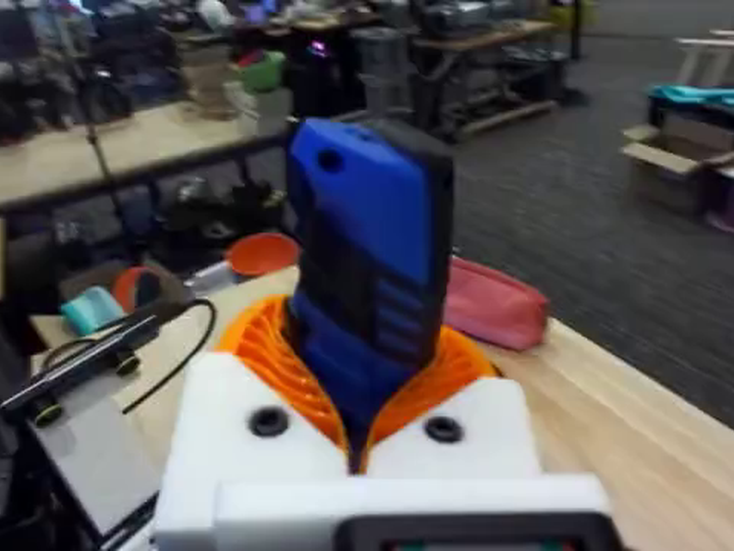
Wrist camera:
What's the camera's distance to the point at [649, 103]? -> Roughly 3.48 m.
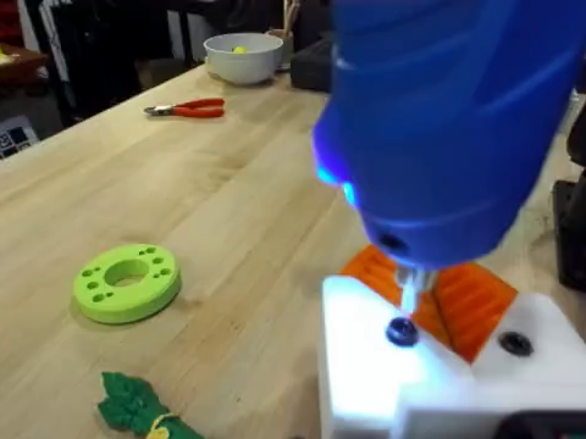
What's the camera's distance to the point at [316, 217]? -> Roughly 0.50 m.
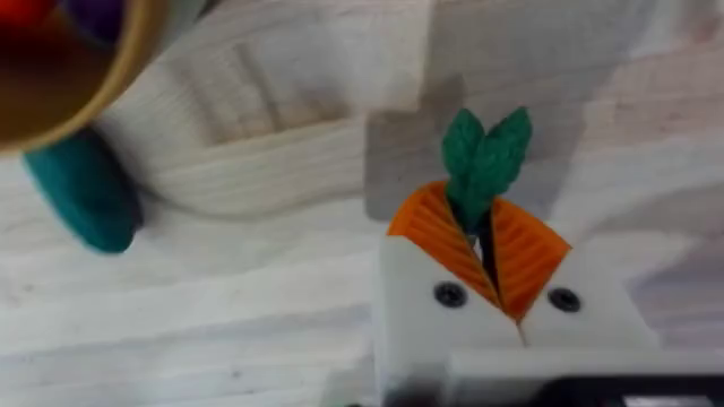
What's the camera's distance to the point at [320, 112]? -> Roughly 0.21 m.
